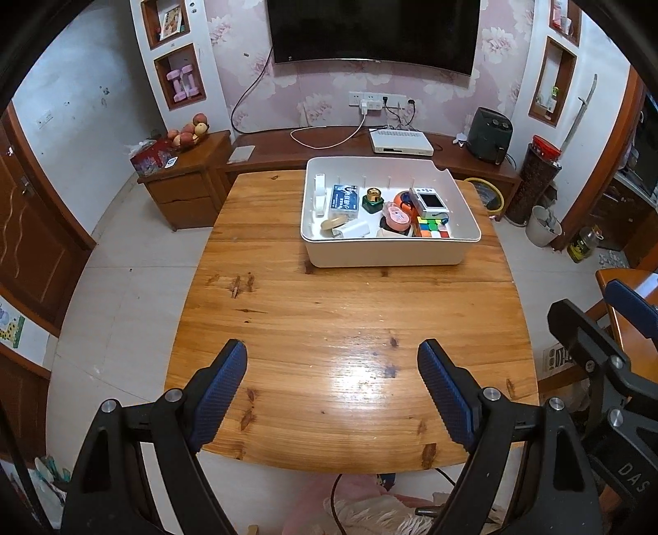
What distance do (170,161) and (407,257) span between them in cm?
131.0

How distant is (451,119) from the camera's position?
120.8 cm

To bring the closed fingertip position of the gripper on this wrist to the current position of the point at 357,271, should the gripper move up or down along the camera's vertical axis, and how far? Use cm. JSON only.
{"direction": "up", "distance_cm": 4.2}

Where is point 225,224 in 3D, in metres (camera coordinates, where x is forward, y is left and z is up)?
(0.519, 0.232, 0.111)

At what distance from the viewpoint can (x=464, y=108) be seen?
3.674 feet

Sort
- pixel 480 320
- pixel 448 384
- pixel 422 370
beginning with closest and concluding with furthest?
pixel 448 384, pixel 422 370, pixel 480 320

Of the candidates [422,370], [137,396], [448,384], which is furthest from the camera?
[137,396]

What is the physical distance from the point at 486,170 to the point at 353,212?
1120 mm

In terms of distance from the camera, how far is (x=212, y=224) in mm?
1403

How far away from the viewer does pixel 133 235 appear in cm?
145.3

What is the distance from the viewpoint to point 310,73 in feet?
3.434

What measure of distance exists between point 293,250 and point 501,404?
1.444 feet

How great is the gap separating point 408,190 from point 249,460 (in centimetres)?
57.8

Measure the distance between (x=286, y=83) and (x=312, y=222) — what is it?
1.153 m

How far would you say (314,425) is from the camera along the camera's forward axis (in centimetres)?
30.9

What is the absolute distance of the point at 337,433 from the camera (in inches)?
11.85

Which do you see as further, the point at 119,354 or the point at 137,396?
the point at 119,354

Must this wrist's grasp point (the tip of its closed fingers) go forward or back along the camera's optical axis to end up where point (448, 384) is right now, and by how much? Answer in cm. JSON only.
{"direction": "back", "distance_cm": 5.4}

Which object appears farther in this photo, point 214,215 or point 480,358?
point 214,215

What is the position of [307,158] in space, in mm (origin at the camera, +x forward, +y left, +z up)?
(1145, 108, 574)

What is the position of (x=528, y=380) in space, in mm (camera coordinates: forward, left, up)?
(311, -348, -184)

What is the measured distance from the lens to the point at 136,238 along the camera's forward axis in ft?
4.715

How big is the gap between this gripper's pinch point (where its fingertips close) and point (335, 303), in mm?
282

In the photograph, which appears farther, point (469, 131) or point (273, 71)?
point (469, 131)

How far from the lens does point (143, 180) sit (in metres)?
1.044

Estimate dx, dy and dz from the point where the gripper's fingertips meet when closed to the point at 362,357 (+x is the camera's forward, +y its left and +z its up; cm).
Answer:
(23.1, -4.9, -8.8)

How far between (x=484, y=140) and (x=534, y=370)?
126.1 cm
